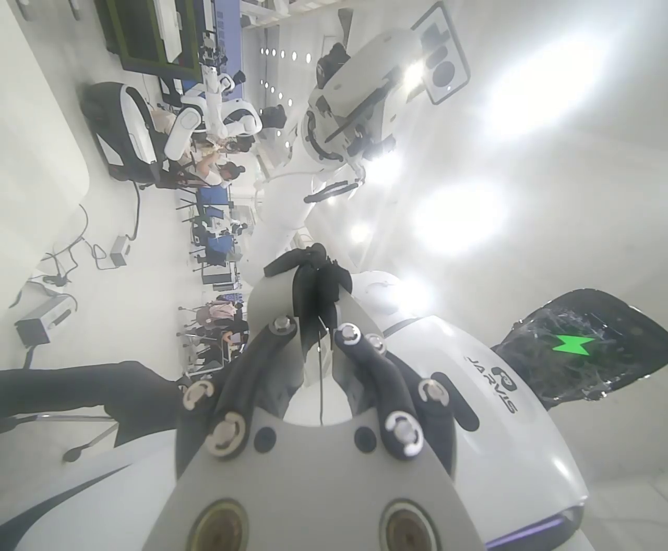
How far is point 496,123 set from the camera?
3.26 m

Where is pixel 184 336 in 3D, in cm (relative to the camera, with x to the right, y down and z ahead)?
(-228.0, 105.4, 388.0)

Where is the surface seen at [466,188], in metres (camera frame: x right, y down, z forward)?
(2.278, -1.333, 3.653)

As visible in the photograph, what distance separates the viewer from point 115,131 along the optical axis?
169.6 cm

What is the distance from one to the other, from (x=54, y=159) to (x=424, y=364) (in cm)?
63.2

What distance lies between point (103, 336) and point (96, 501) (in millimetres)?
1959

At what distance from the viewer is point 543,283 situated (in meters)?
3.27

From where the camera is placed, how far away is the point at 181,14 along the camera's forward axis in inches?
75.90

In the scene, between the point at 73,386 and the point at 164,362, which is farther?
the point at 164,362

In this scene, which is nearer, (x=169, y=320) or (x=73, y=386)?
(x=73, y=386)

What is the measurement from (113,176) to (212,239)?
288.2cm

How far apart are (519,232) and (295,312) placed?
170.93 inches

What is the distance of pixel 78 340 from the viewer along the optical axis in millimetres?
1398

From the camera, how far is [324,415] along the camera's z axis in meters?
0.30

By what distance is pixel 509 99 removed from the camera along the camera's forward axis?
122.91 inches

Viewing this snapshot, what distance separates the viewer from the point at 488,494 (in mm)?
238

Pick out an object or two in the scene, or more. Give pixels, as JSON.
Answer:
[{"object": "thin black strap", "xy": [321, 395]}]

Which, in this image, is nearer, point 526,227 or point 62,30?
point 62,30
